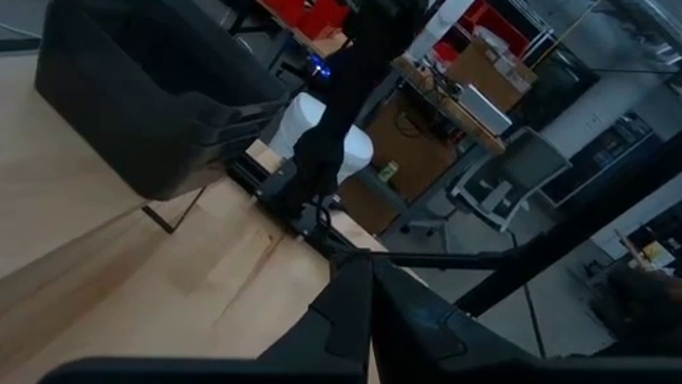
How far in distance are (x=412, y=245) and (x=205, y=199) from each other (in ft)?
8.864

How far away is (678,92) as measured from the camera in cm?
495.9

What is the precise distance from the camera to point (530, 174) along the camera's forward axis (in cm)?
336.3

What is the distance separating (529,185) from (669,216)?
10.282 feet

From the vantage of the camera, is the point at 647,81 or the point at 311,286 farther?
the point at 647,81

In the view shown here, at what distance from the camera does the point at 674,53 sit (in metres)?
4.889

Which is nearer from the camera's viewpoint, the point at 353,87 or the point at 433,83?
the point at 353,87

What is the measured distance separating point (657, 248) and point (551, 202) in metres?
1.310

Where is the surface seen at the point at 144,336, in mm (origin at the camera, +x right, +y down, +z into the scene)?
(-217, 160, 459)

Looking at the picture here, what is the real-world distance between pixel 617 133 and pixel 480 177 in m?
2.815

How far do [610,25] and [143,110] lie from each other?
5.906 meters

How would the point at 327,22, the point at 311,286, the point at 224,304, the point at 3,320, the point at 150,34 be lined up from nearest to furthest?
the point at 3,320, the point at 150,34, the point at 224,304, the point at 311,286, the point at 327,22

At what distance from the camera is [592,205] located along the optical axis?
65.9cm

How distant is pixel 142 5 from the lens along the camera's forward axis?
1.524 ft

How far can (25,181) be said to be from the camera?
31.9 cm

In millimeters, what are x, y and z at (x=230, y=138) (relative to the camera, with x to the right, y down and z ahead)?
(-107, -52, 409)

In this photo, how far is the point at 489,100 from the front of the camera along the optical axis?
2693 millimetres

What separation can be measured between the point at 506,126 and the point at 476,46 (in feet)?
1.837

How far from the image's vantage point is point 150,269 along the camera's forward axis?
0.525 meters

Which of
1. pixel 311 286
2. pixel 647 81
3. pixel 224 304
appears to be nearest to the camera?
pixel 224 304

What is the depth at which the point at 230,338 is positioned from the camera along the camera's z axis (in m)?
0.532

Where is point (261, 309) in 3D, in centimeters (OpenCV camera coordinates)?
(-11.4, 17.0, 60.3)

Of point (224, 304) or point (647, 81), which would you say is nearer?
point (224, 304)
